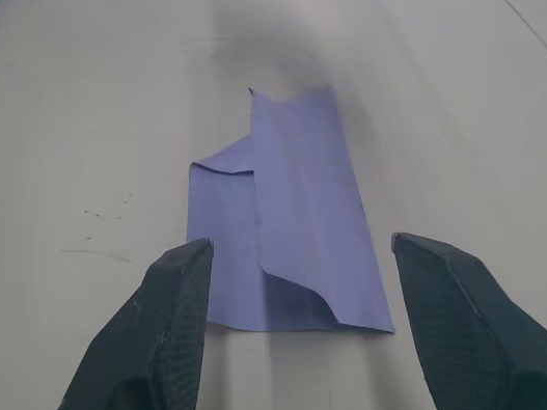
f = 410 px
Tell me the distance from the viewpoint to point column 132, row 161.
17.3 cm

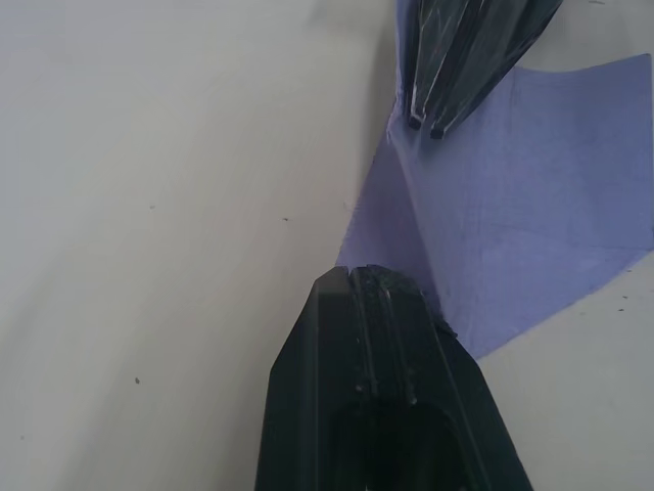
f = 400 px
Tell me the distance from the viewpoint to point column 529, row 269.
10.1 cm

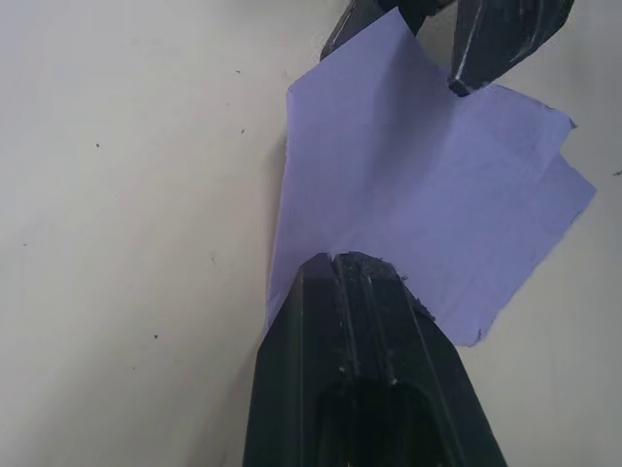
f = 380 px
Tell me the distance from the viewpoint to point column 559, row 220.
12.3 cm

